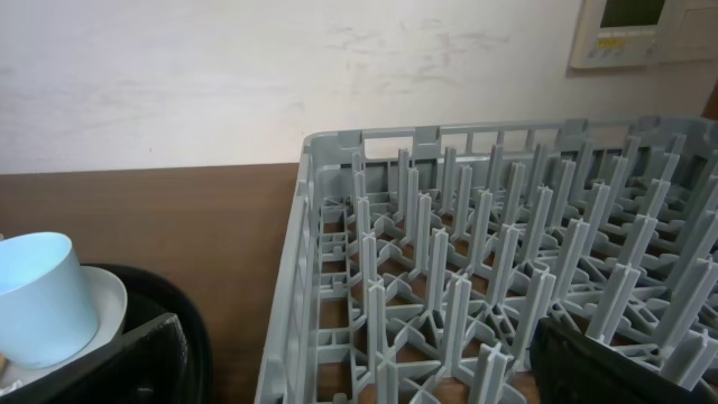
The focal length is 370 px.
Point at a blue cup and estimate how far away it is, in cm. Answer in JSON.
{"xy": [48, 313], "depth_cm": 25.4}
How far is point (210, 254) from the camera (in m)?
0.416
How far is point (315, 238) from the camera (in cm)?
36.2
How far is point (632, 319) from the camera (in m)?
0.290
